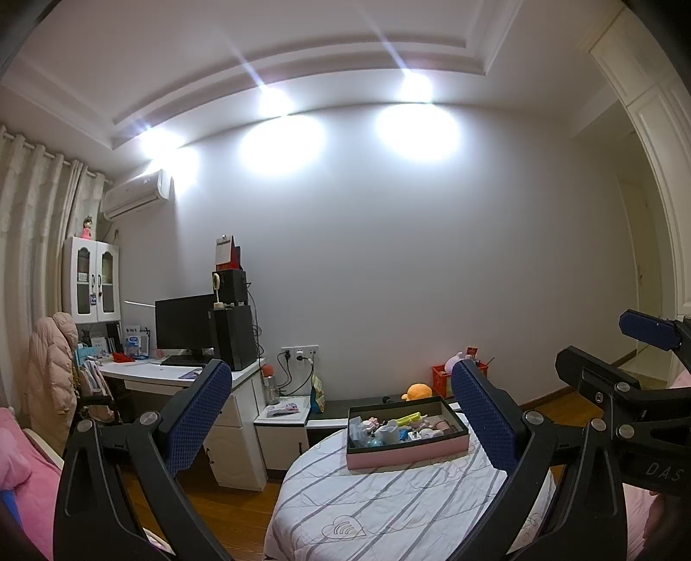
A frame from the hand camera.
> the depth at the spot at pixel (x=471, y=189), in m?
It's 1.699 m away.
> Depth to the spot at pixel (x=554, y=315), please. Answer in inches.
About 63.1 in from the camera.
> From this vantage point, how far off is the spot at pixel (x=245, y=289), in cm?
Looks like 160.9 cm.
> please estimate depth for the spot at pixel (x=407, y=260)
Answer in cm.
Maybe 169.6 cm.
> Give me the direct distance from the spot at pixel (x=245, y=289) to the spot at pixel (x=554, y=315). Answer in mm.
~2327 mm
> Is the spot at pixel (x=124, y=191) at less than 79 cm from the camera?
no
